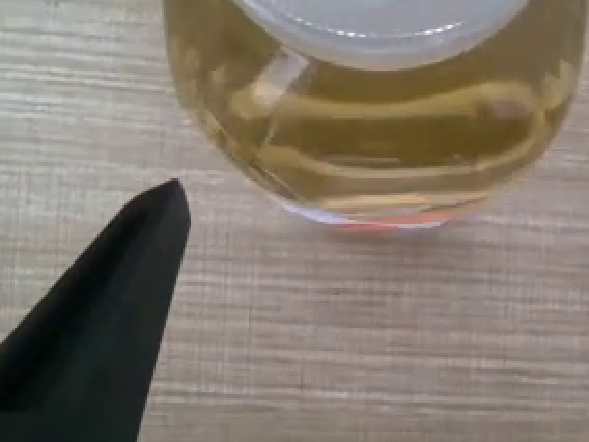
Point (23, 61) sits twenty-four centimetres from the camera.
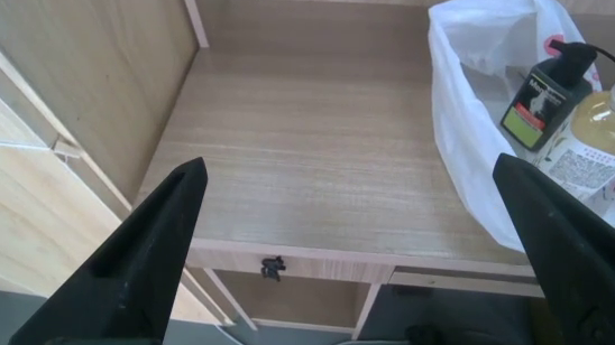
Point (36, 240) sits fifty-five centimetres from the camera.
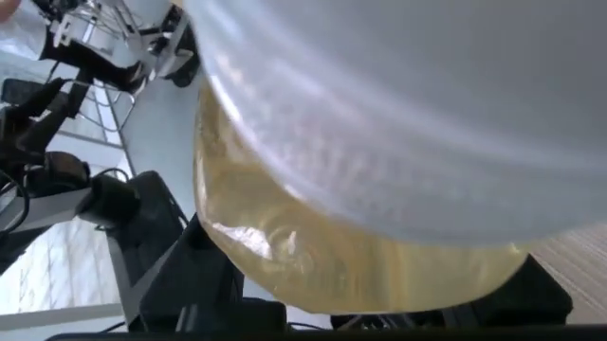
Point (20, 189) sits forty-five centimetres from the camera.
